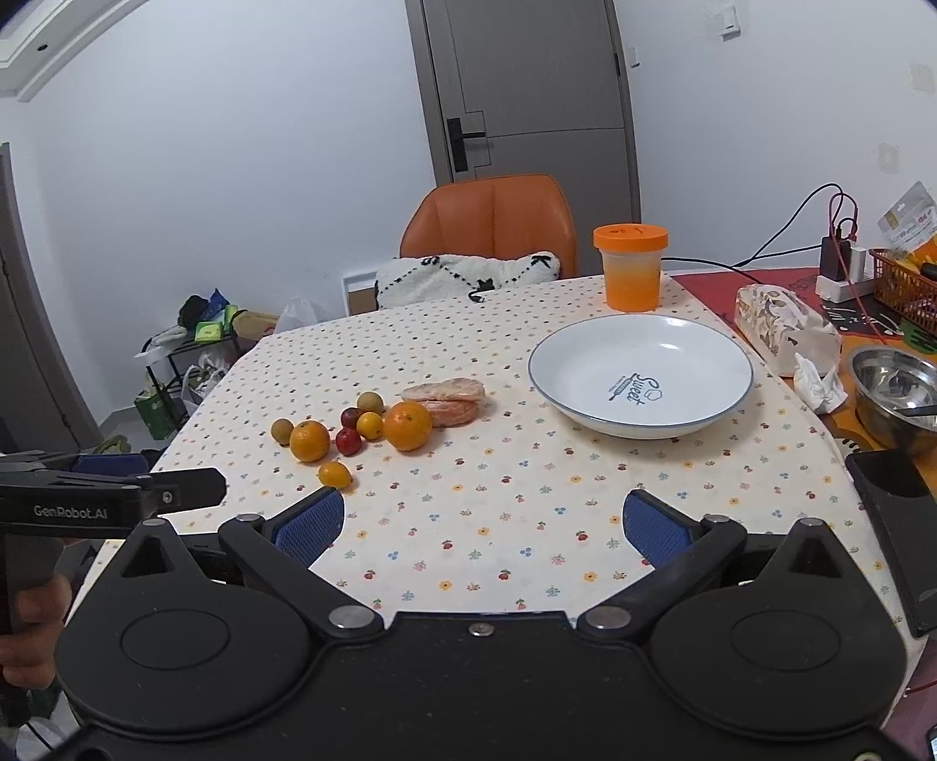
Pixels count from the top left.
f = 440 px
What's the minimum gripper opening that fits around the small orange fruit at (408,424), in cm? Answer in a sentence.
Edge to edge, the small orange fruit at (408,424) spans 4.0 centimeters.
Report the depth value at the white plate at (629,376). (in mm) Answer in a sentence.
From the lens, the white plate at (629,376) is about 404 millimeters away.
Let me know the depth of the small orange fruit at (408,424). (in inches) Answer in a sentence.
The camera is separated from the small orange fruit at (408,424) by 13.9 inches.
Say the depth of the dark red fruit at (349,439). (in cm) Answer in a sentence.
The estimated depth of the dark red fruit at (349,439) from the camera is 37.0 centimeters.
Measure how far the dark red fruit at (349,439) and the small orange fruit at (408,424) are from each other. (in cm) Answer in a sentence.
Measured in 3D, the distance from the dark red fruit at (349,439) to the small orange fruit at (408,424) is 6.1 centimeters.
